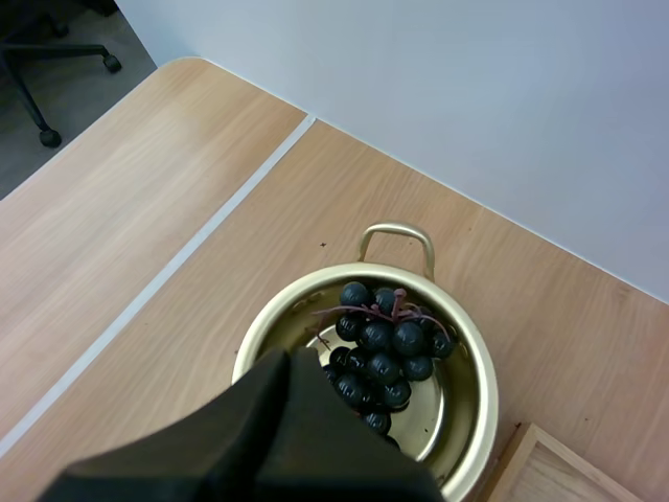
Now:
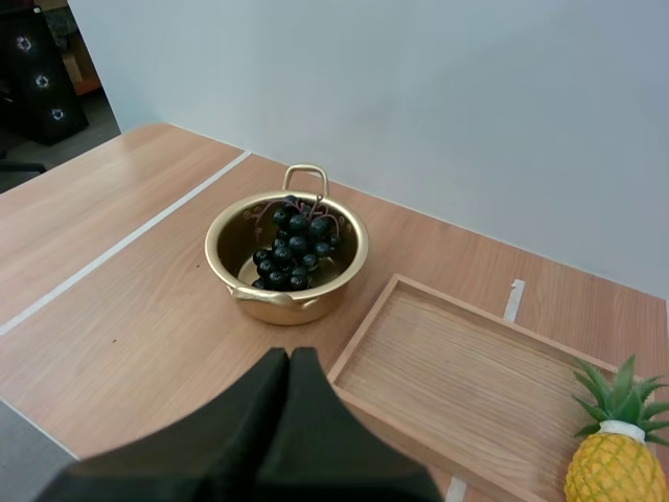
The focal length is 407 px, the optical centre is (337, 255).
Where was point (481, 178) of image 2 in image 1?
out of view
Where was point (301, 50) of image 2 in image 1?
out of view
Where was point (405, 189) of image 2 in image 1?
[562, 226]
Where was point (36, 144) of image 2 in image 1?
[94, 15]
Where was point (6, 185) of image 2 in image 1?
[73, 71]
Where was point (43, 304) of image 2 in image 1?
[50, 403]
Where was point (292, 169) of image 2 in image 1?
[372, 230]
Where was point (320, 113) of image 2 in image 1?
[427, 90]
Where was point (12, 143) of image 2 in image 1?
[70, 15]
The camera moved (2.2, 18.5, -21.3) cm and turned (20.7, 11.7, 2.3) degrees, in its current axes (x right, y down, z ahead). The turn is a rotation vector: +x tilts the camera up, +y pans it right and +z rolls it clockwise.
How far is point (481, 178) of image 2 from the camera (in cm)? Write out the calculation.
Match in image 1: out of view, so can't triangulate
Depth by eye ~ 49.2 cm
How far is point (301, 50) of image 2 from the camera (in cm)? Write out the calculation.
Match in image 1: out of view, so can't triangulate
Depth by eye ~ 50.4 cm
